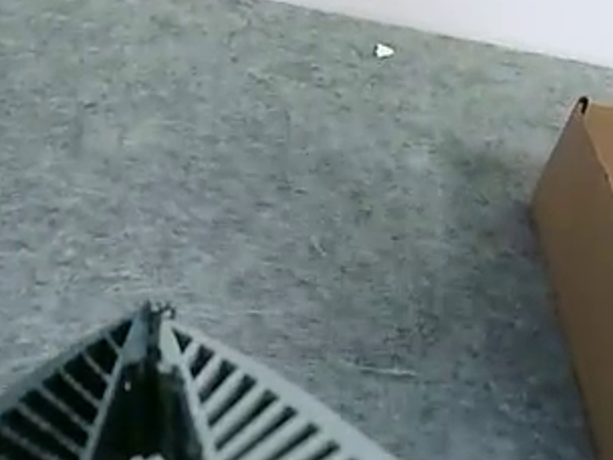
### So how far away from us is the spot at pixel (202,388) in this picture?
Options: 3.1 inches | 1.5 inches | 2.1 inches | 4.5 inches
4.5 inches

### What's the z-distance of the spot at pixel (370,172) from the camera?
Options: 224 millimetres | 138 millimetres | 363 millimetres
363 millimetres

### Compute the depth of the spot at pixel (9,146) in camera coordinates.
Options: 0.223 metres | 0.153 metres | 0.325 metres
0.325 metres

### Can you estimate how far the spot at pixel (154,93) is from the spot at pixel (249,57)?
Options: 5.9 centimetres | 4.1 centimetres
5.9 centimetres

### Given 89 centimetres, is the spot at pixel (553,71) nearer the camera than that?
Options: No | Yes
Yes

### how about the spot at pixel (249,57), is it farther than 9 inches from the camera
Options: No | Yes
Yes

